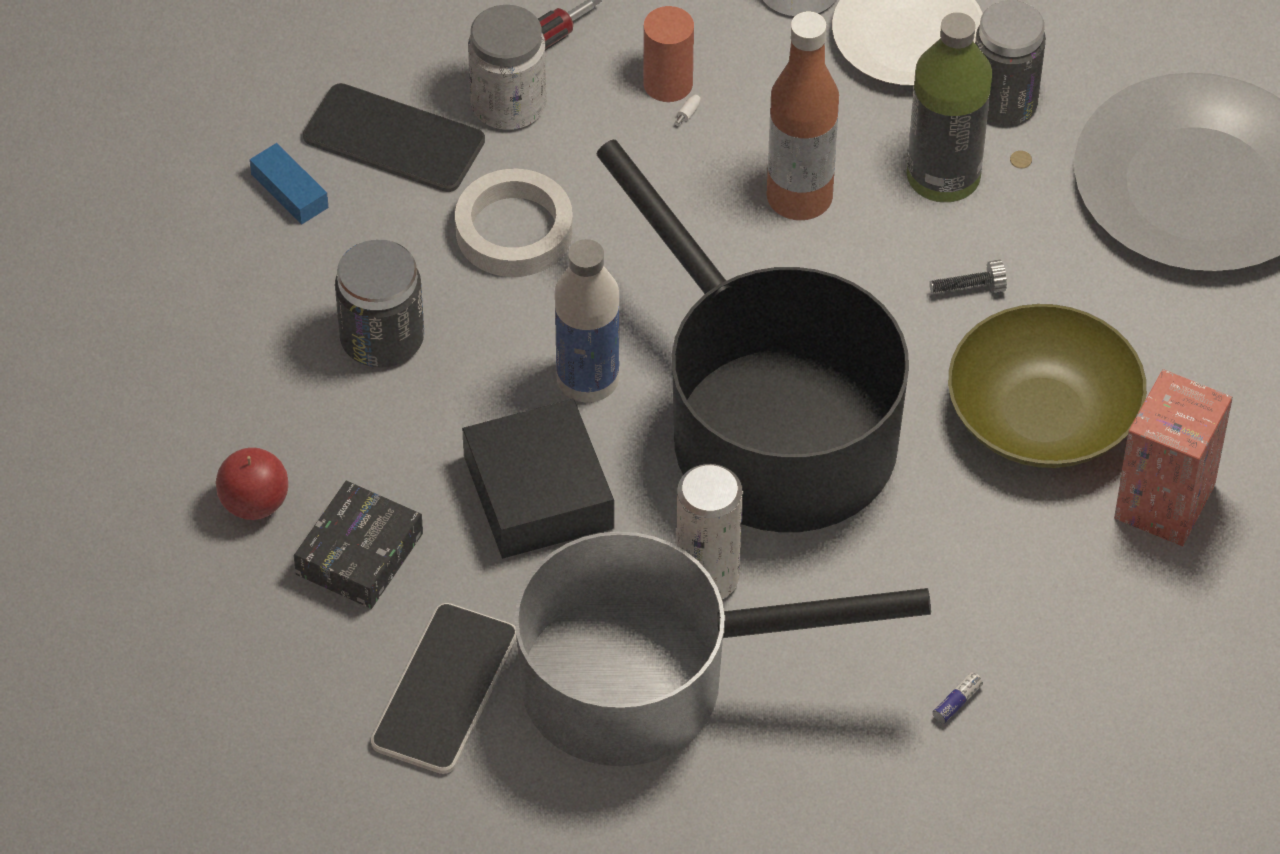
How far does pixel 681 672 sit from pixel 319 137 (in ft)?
2.157

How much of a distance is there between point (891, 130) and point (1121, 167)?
212 millimetres

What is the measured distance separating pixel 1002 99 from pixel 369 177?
0.577 metres

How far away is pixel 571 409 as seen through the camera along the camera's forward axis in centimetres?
354.4

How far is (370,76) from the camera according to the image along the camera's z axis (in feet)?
12.526

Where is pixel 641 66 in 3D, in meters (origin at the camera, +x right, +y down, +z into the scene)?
(0.001, -0.333, 3.826)

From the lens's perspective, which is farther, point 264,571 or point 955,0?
point 955,0

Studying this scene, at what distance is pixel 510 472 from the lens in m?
3.505

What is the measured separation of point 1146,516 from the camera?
350.5 centimetres

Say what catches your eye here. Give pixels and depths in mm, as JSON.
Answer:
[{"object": "bowl", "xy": [1046, 385], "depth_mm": 3608}, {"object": "jar", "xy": [379, 303], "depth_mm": 3547}]

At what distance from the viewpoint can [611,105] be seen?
3.798 metres

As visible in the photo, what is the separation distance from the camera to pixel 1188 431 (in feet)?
11.238

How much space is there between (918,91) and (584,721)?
0.676 meters

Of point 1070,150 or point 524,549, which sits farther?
point 1070,150

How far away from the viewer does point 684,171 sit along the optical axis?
12.312 feet

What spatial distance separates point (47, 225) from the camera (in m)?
3.715

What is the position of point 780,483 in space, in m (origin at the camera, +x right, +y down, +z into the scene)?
(0.117, 0.047, 3.460)
